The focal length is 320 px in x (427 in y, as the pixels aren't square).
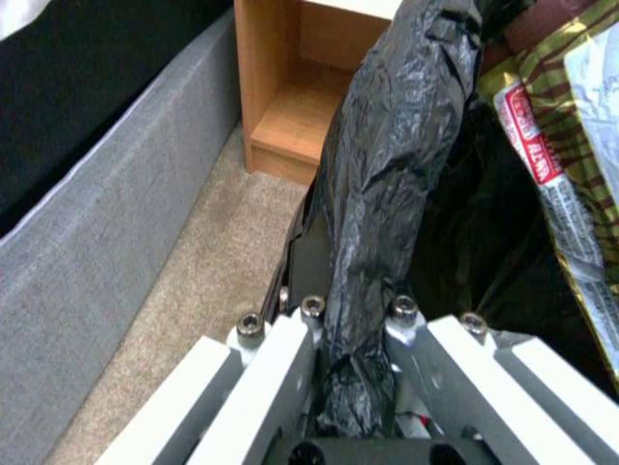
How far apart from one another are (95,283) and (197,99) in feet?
0.951

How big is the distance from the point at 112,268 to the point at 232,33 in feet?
1.425

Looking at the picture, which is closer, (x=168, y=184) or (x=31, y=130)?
(x=31, y=130)

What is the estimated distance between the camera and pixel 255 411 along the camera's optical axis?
65 mm

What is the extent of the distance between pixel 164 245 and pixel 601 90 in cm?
54.5

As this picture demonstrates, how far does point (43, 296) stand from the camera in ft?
1.075

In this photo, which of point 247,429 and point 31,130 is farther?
point 31,130

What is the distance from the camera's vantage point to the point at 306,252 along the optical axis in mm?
117

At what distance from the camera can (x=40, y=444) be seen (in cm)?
36.4

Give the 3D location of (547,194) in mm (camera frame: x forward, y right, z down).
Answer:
(122, 93, -10)

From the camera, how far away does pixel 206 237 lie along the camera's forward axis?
0.579 m

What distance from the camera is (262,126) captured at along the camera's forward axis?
0.654 metres

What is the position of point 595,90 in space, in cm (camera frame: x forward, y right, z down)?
(10.1, 9.3, -3.4)

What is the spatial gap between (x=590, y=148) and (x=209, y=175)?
25.23 inches

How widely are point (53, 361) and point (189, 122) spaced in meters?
0.327

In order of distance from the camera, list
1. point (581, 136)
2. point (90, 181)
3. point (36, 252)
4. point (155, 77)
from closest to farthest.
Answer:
point (581, 136) < point (36, 252) < point (90, 181) < point (155, 77)

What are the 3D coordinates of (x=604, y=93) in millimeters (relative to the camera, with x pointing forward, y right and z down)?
(101, 95, -33)

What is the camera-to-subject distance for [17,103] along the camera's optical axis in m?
0.310

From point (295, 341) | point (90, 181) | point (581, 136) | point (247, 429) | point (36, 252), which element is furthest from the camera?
point (90, 181)

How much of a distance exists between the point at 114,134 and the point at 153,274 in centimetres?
17.4

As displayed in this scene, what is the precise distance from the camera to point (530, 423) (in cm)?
5.7

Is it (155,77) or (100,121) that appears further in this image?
(155,77)

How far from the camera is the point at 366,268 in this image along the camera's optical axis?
9.4cm
